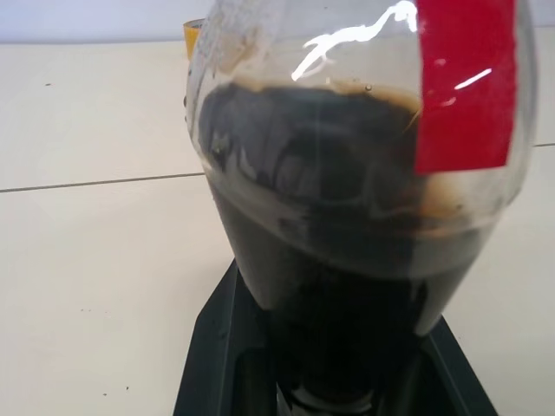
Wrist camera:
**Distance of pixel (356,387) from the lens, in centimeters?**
6.6 cm

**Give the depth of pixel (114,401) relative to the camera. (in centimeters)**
10.3 cm

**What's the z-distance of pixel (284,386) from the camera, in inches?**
2.6 in

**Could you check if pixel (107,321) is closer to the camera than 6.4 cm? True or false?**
false

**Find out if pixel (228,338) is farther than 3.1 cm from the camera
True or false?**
true

